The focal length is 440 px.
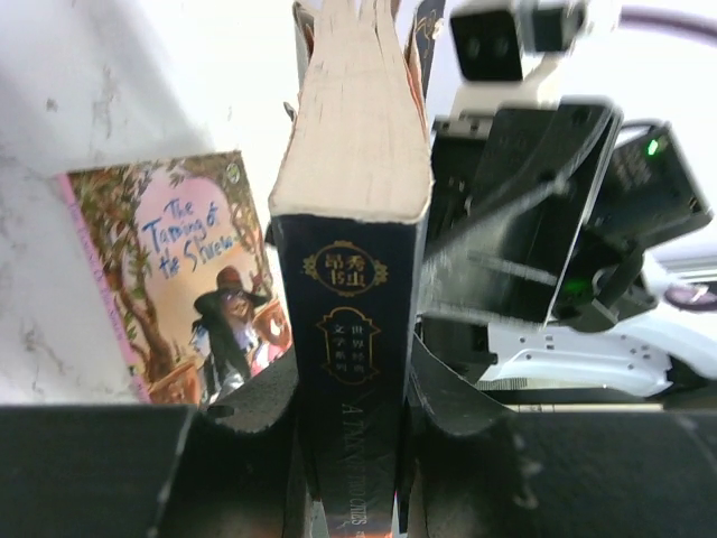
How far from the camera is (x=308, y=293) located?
0.214 ft

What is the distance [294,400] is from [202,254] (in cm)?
21.1

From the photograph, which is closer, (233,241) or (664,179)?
(664,179)

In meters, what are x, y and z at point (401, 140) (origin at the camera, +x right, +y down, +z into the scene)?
(0.006, -0.020, 0.068)

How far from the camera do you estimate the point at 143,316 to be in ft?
0.76

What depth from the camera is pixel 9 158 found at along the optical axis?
180mm

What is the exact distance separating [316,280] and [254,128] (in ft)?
1.11

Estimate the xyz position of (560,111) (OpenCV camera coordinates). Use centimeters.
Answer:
(8.4, -6.9, 18.8)

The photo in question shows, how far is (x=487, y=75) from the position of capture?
0.24 m

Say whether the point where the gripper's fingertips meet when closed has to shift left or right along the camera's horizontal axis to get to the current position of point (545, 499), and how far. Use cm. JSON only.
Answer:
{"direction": "right", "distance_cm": 1.6}

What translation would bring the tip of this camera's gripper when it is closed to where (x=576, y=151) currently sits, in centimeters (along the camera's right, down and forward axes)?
(8.7, -6.7, 2.7)

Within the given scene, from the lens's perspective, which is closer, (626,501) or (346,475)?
(626,501)

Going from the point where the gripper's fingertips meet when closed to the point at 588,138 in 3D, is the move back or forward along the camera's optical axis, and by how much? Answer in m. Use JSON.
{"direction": "forward", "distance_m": 0.027}

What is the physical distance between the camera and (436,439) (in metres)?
0.06

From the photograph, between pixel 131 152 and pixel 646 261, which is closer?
pixel 131 152

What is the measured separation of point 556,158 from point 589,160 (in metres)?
0.02

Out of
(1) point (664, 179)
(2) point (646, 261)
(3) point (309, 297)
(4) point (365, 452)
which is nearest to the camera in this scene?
(3) point (309, 297)

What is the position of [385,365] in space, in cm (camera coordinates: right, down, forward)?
(0.4, 1.7, 7.6)

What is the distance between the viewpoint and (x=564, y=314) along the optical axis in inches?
12.36

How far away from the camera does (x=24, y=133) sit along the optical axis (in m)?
0.19

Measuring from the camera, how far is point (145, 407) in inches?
1.36

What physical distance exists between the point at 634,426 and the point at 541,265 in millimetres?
169

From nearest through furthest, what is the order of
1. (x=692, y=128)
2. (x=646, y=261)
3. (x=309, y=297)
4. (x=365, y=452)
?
(x=309, y=297), (x=365, y=452), (x=646, y=261), (x=692, y=128)

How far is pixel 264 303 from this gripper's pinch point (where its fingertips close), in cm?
18.5

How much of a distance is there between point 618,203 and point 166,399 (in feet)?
0.90

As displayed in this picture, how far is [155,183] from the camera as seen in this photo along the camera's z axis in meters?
0.24

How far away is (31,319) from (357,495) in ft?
0.52
